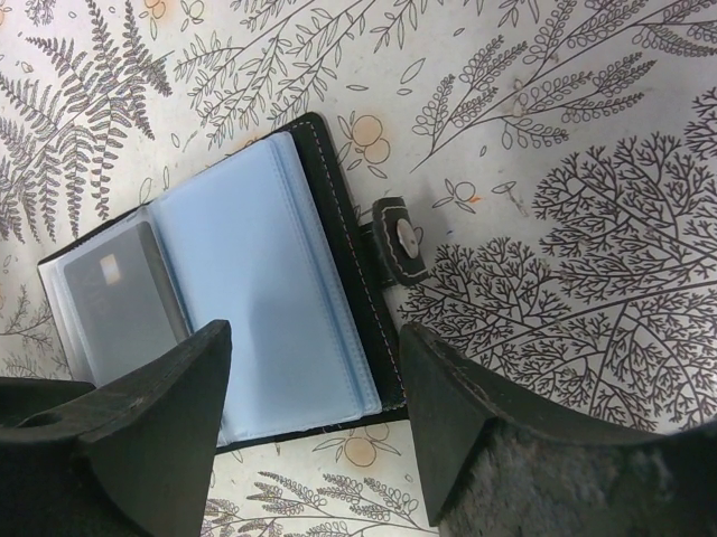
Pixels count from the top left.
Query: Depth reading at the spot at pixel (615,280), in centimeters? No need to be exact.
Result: 13
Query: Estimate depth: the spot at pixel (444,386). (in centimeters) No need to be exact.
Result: 10
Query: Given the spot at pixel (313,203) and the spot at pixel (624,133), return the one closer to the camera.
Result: spot at pixel (624,133)
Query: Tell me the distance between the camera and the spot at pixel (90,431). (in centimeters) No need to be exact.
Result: 6
